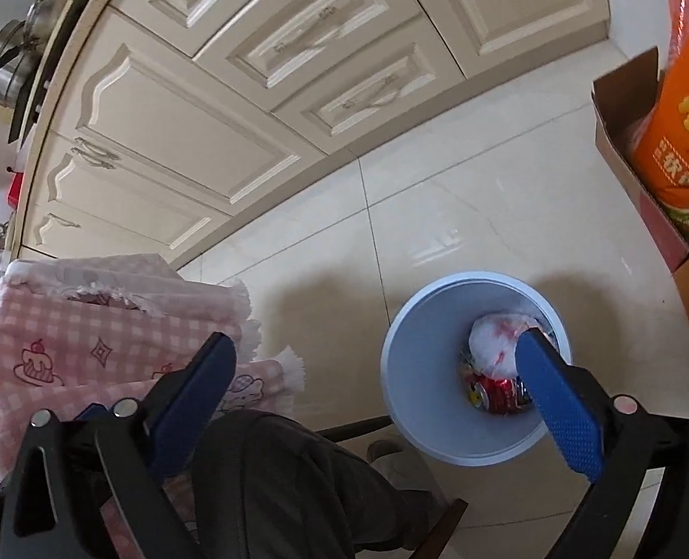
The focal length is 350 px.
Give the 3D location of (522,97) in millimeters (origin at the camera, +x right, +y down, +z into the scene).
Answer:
(421, -428, 672)

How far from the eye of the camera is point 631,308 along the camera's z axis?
47.8cm

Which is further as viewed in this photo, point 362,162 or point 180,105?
point 362,162

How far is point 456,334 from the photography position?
0.593 meters

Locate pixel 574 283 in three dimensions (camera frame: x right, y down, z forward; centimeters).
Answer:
(42.9, 1.9, 55.8)

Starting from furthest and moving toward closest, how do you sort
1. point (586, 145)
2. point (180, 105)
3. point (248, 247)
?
point (248, 247), point (180, 105), point (586, 145)

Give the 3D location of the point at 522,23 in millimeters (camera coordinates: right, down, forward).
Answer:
(368, -530, 516)

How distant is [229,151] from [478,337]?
72.1 cm

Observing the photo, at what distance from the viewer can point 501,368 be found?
555mm

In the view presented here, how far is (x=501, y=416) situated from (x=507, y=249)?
0.331 m

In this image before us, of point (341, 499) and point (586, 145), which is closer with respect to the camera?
point (341, 499)

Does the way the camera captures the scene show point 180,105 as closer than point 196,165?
Yes

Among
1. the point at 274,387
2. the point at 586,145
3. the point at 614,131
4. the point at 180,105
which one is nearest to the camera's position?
the point at 274,387

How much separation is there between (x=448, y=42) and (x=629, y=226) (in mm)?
524

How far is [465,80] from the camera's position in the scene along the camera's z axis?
26.60 inches

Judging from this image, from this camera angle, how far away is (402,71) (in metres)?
0.647

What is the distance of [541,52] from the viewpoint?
597 millimetres

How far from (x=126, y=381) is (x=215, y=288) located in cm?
19.0

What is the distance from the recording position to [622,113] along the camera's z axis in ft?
1.458

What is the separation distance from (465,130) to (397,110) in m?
0.174

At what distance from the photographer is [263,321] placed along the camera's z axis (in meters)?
1.039

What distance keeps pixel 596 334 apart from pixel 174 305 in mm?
675

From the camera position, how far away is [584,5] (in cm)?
44.3
